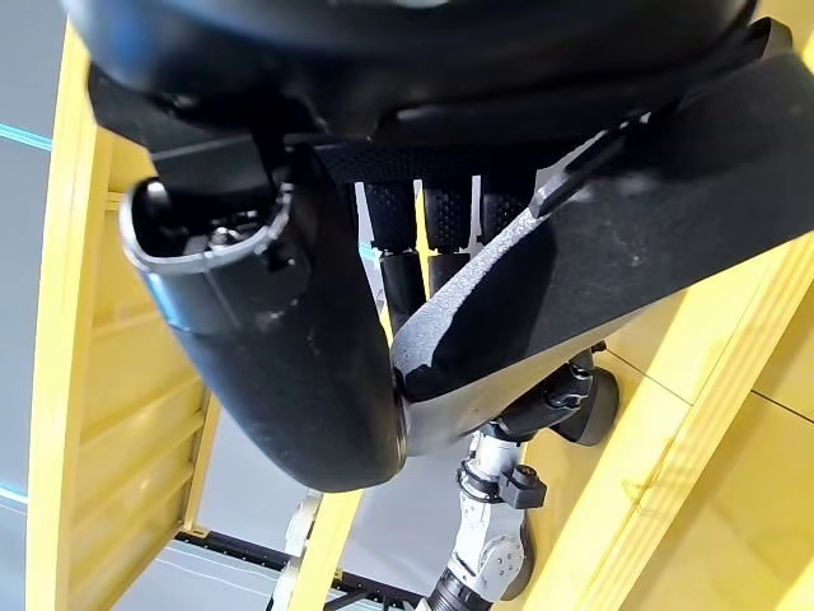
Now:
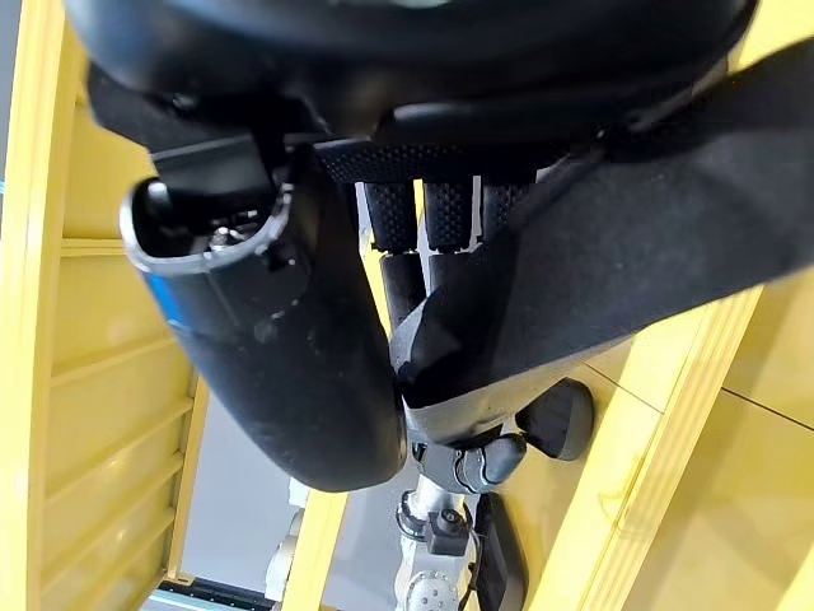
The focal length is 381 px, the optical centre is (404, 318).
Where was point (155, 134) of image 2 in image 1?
on the gripper
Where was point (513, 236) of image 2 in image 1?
moved
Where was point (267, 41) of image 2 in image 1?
on the gripper
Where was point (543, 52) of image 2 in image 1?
on the gripper
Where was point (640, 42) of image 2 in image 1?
on the gripper
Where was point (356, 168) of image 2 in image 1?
on the gripper
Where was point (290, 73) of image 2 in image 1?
on the gripper
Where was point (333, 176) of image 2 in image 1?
on the gripper
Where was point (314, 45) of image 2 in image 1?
on the gripper
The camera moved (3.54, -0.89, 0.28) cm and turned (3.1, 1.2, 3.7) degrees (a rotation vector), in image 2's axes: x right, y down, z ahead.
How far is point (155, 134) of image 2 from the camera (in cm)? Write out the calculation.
In image 1: it moves with the camera, so can't triangulate
Depth ≈ 5.5 cm
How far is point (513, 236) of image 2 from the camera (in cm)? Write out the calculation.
In image 1: it moved, so can't triangulate
Depth ≈ 8.2 cm
